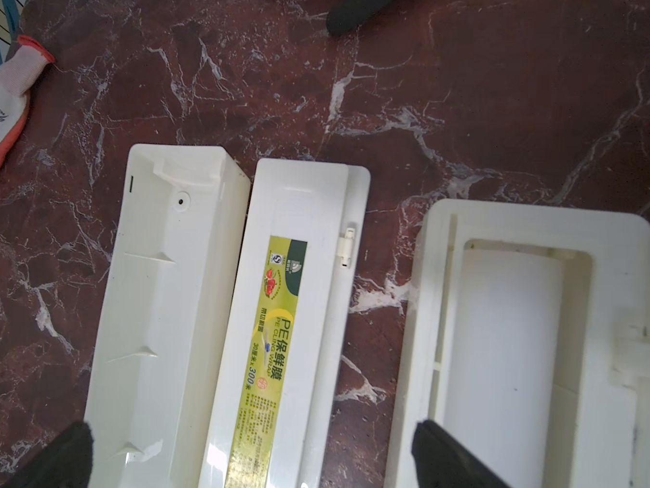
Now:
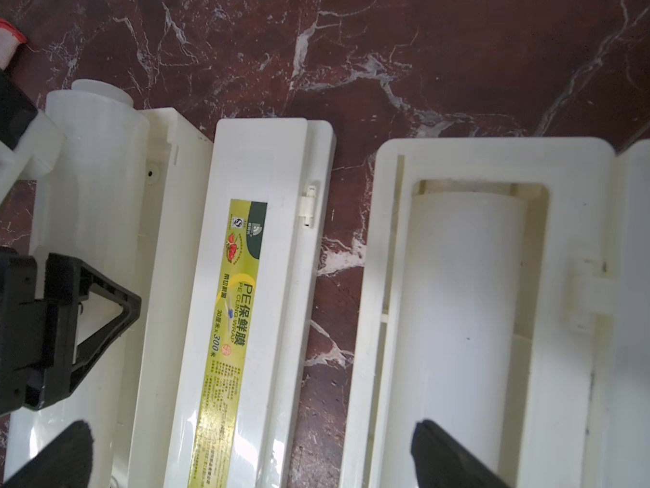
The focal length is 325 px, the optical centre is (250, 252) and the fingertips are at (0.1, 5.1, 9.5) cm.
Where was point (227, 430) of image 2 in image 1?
[261, 464]
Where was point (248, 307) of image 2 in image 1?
[286, 342]
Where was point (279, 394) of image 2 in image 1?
[314, 429]
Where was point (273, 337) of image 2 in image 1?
[311, 373]
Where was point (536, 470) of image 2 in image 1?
out of view
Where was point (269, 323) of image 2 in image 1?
[307, 359]
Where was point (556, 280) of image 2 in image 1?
[601, 340]
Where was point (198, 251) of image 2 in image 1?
[236, 283]
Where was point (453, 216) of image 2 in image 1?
[499, 272]
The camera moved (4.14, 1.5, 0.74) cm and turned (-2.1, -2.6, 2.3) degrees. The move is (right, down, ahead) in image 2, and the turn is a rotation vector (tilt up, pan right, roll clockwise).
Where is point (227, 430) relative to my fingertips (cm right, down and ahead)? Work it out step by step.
In image 1: (261, 464)
Lens distortion: small
With the camera's turn undone = (261, 464) rotated by (2.1, 2.6, -2.3) degrees = (283, 447)
Parallax in x = 283 - 227 = 56 px
Pixels from centre = 283 - 250 = 33 px
Depth = (focal length * move right - pixels from centre * move ahead) / parallax = (325 * 4.14 - 33 * 0.74) / 56 = (1345.5 - 24.42) / 56 = 1321.08 / 56 = 23.6 cm
Right of the camera: about -1.7 cm
Down from the camera: about 12.0 cm
Offset = (right, down, depth) - fingertips = (-1.7, 12.0, 23.6) - (0.1, 5.1, 9.5) = (-1.8, 6.9, 14.1) cm
Would closing now pinch that exact spot? no
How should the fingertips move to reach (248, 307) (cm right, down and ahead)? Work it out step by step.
In image 1: (286, 342)
Lens distortion: small
With the camera's turn undone = (286, 342) rotated by (2.1, 2.6, -2.3) degrees = (304, 328)
Parallax in x = 304 - 248 = 56 px
Pixels from centre = 304 - 250 = 54 px
Depth = (focal length * move right - pixels from centre * move ahead) / parallax = (325 * 4.14 - 54 * 0.74) / 56 = (1345.5 - 39.96) / 56 = 1305.54 / 56 = 23.3 cm
Right of the camera: about -0.1 cm
Down from the camera: about 3.7 cm
Offset = (right, down, depth) - fingertips = (-0.1, 3.7, 23.3) - (0.1, 5.1, 9.5) = (-0.2, -1.4, 13.8) cm
Would closing now pinch that exact spot? no
